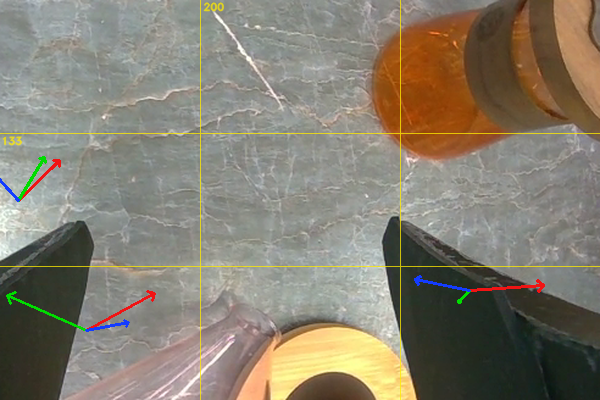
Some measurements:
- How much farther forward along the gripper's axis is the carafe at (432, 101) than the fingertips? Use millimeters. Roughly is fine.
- About 132 mm.
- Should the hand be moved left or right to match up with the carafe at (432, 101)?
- Going by the photo, right.
